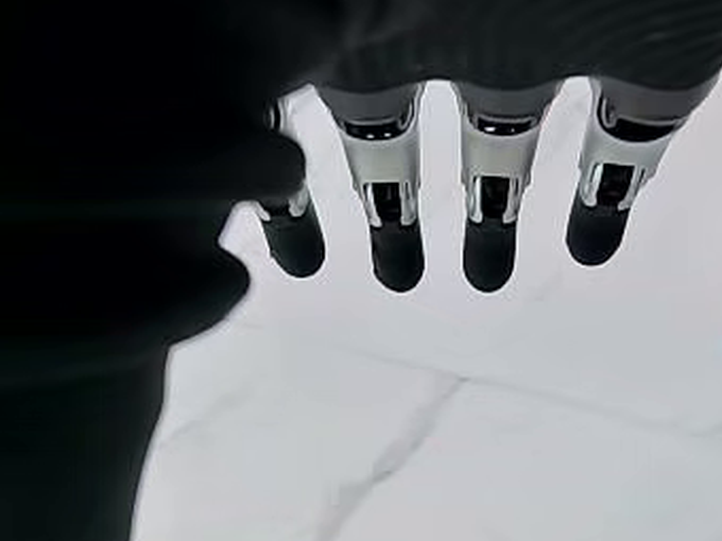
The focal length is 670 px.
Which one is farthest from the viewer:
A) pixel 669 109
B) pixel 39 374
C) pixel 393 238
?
pixel 393 238

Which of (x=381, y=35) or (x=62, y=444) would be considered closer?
(x=62, y=444)

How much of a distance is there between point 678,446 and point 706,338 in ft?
0.47

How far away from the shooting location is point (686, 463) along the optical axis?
0.78 m

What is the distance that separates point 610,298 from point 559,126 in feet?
0.79

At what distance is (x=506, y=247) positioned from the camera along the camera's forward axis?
7.45 inches

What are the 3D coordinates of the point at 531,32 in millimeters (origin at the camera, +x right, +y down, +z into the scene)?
(21, -29, 86)

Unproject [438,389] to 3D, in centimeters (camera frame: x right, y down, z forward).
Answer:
(12.1, 18.7, 102.1)

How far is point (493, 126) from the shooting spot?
0.14 meters

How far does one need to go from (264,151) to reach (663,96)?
7.2 cm

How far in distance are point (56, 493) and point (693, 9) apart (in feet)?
0.29

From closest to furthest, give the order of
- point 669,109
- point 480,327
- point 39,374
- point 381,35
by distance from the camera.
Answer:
point 39,374 → point 381,35 → point 669,109 → point 480,327

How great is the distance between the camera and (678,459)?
787 millimetres

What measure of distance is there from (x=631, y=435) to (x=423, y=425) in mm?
336

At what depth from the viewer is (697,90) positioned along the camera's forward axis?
0.354 feet

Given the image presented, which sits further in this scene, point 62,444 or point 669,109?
point 669,109

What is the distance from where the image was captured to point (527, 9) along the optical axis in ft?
0.27

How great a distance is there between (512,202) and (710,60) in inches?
2.98

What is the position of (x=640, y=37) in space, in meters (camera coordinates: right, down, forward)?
(0.036, -0.029, 0.087)

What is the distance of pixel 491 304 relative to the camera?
96.0 centimetres

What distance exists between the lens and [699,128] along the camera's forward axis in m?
0.80

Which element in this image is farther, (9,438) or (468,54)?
(468,54)

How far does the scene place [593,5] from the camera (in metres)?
0.08
